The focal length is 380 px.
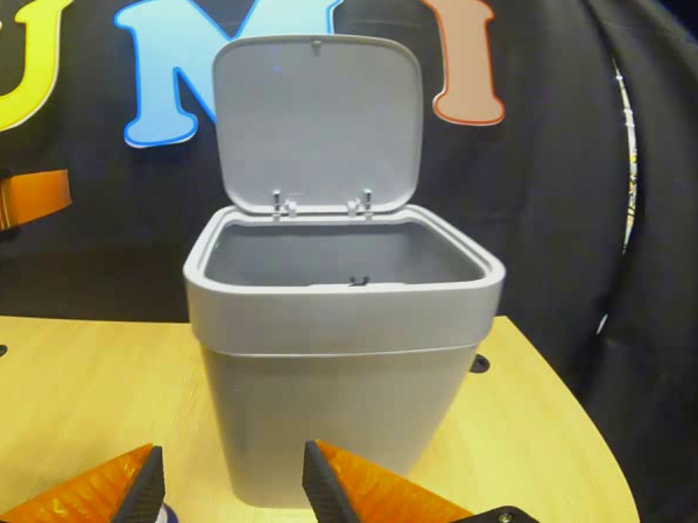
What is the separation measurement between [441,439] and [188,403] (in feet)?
1.093

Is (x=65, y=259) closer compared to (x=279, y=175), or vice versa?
(x=279, y=175)

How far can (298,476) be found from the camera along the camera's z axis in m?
0.273

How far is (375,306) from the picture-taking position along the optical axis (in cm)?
19.8

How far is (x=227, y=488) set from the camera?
1.003 feet

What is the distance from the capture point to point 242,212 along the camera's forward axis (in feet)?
1.157

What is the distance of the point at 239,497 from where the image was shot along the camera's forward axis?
0.959ft

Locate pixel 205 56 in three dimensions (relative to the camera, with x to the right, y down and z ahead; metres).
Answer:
(-0.176, -0.345, 0.437)

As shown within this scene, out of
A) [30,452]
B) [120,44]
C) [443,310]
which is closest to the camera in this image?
[443,310]

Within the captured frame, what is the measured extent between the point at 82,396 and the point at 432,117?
2.345 ft

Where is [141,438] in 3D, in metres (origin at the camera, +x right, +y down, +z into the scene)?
(-0.233, 0.242, 0.345)

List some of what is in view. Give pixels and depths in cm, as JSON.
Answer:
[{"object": "grey desktop bin", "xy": [343, 375], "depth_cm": 21.9}, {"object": "wooden table", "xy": [63, 409], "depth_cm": 35.4}]

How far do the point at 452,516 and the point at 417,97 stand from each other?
348 mm

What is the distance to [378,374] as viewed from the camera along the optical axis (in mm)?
222

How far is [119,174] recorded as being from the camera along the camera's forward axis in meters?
0.480

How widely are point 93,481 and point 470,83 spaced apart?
0.687m

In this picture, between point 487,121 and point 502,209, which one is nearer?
point 487,121

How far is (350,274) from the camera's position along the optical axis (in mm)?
396
